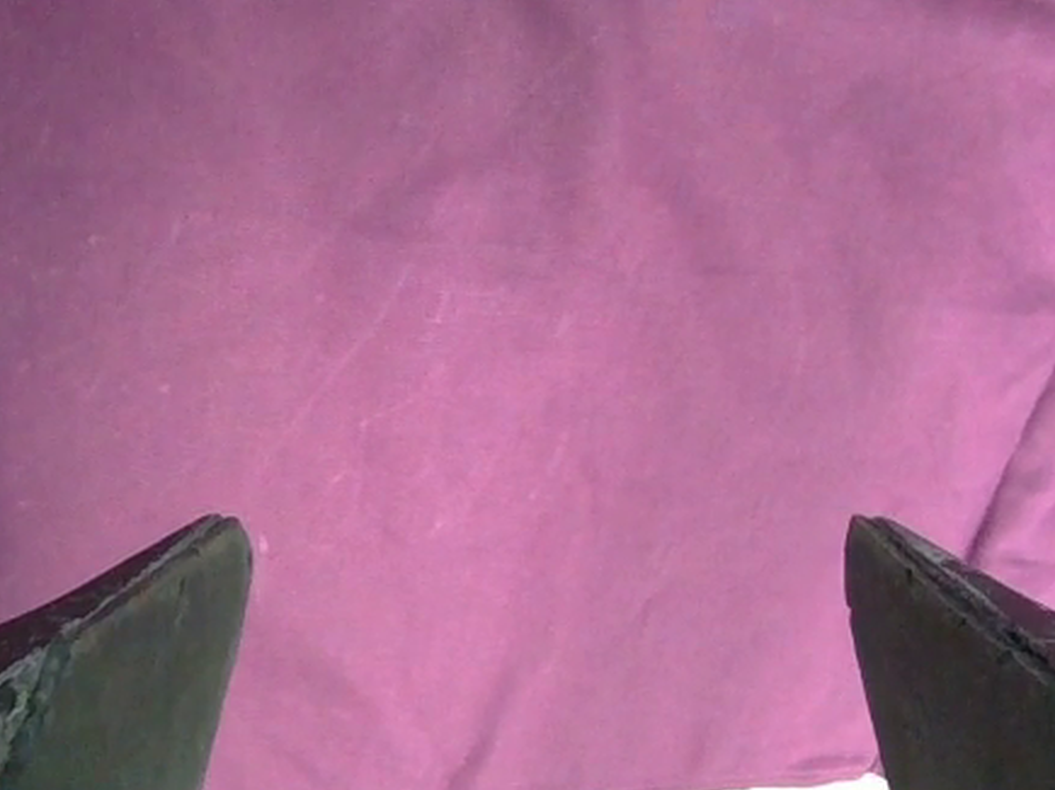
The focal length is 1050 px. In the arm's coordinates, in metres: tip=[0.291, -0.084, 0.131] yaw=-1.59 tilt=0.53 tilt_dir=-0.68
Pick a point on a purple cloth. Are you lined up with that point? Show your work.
Purple cloth: at (539, 192)
Going straight down, the gripper lands at: (374, 256)
Gap right in the image ≈ 0.040 m
Gap up in the image ≈ 0.012 m
Image right, in the arm's axes = (cos(yaw), sin(yaw)) = (cos(-1.59), sin(-1.59)) = (-0.019, -1.000)
Image up, in the arm's axes = (-sin(yaw), cos(yaw)) = (1.000, -0.019)
Move = gap right × image right + gap up × image up = 0.040 × (-0.019, -1.000) + 0.012 × (1.000, -0.019) = (0.011, -0.040) m
Goal = tip + move = (0.291, -0.084) + (0.011, -0.040) = (0.302, -0.124) m
Length of the move = √(0.011² + (-0.040)²) = 0.041 m
Lined up (within 0.02 m)? 0.041 ≥ 0.02, so no
